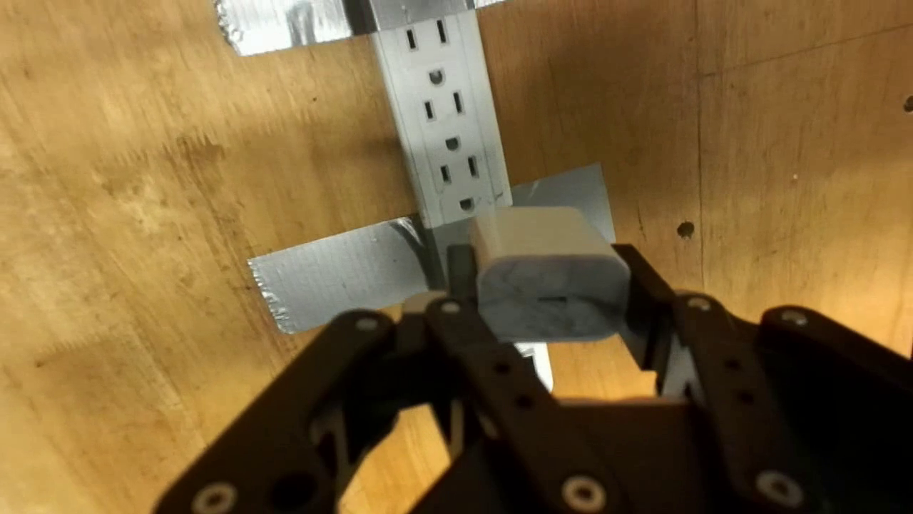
What's the camera depth reading for the table located at <213, 142>?
246 mm
Estimate the distance that separates the adapter located at <550, 265> and the table located at <213, 142>.
182 mm
Which has the lower depth value, the sockets located at <453, 144> or the adapter located at <550, 265>?
The adapter
Width across the adapter located at <550, 265>, please.
42 mm
